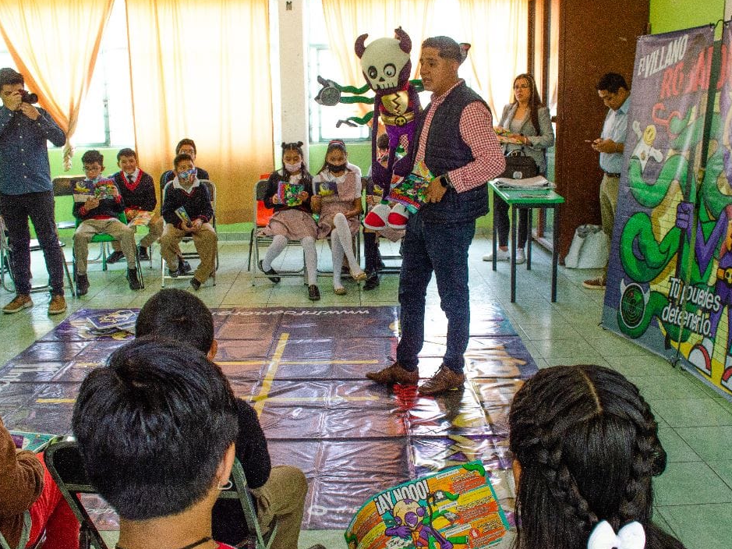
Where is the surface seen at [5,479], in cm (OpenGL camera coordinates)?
(-74, -42, -161)

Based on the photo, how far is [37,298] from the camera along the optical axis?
5668 millimetres

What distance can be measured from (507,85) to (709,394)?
4.66 meters

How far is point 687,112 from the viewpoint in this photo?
3.77 meters

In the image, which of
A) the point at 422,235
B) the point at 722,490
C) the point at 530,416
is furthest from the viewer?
the point at 422,235

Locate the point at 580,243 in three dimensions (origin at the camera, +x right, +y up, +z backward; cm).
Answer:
(174, 25, -621)

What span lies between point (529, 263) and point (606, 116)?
131 centimetres

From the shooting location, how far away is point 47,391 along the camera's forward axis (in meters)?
3.82

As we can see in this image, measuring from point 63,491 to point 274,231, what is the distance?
4.15 metres

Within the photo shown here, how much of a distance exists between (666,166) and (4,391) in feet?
11.5

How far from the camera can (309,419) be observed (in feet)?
11.2

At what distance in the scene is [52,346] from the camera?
4526 millimetres

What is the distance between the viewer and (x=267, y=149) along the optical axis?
25.5ft

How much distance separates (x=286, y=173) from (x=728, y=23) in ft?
10.9

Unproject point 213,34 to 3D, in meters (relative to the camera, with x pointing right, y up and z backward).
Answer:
(-1.49, 2.35, -7.56)

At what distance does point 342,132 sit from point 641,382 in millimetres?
4945

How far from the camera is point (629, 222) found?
4297 millimetres

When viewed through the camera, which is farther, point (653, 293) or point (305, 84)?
point (305, 84)

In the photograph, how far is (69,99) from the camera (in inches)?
303

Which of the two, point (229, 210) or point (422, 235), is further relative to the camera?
point (229, 210)

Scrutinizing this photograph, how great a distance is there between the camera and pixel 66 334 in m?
4.75

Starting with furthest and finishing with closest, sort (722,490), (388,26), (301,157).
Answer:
1. (388,26)
2. (301,157)
3. (722,490)

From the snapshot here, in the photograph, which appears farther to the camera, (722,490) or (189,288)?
(189,288)
